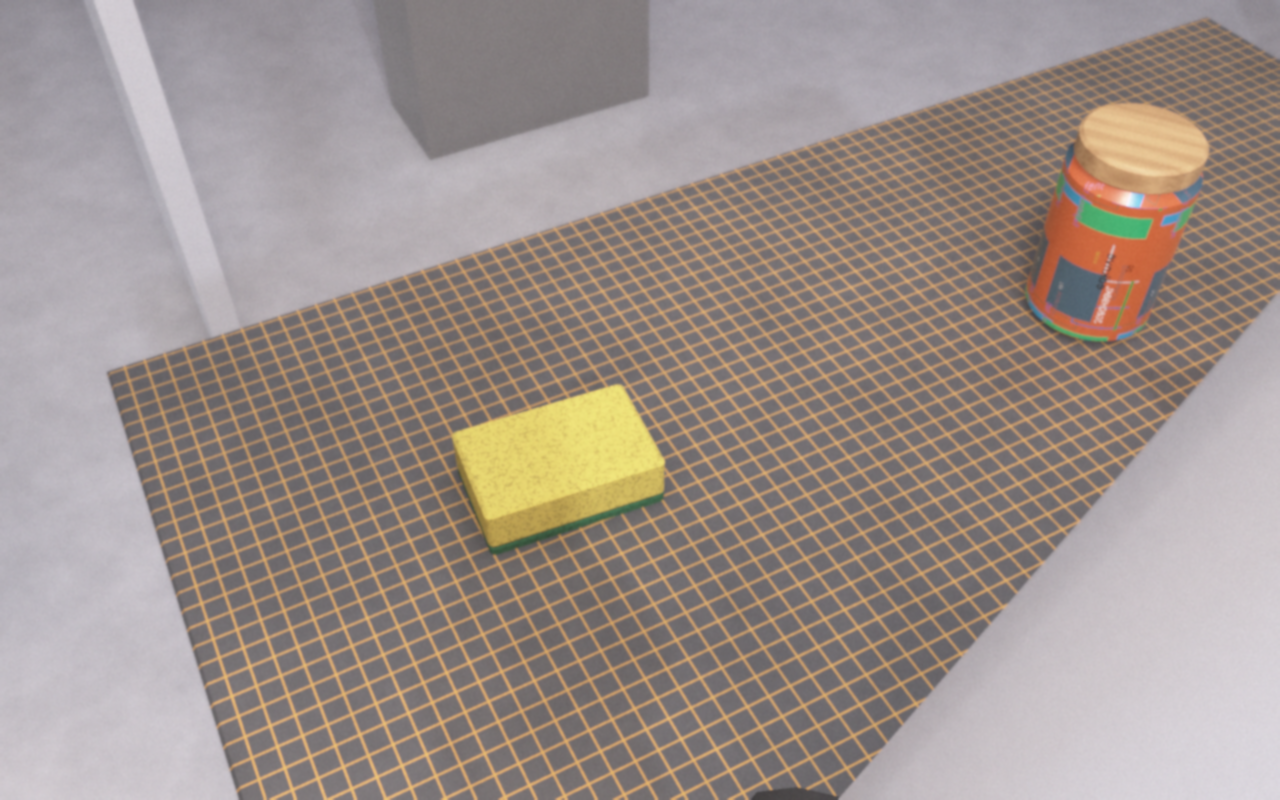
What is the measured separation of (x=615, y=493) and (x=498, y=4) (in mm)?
1479

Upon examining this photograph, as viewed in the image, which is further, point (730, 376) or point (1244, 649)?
point (730, 376)

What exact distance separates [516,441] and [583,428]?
3.4 cm

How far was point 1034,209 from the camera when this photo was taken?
78.1 centimetres

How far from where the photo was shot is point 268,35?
7.600ft

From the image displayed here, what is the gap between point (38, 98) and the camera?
85.36 inches

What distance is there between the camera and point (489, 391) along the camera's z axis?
0.670 metres

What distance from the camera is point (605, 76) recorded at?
208.7 centimetres

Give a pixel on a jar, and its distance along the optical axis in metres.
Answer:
[1116,220], 0.629 metres

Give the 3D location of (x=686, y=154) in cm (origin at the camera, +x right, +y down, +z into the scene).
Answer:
(7.9, -41.4, 204.3)

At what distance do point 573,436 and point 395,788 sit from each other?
18.7 cm

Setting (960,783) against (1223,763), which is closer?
(1223,763)

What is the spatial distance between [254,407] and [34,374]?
3.952ft

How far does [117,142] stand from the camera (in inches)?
81.61

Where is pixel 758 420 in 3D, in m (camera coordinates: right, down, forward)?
(0.064, 0.011, 0.654)

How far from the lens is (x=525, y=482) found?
0.584m

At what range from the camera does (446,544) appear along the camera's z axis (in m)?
0.598

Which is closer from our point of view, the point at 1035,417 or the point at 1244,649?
the point at 1244,649
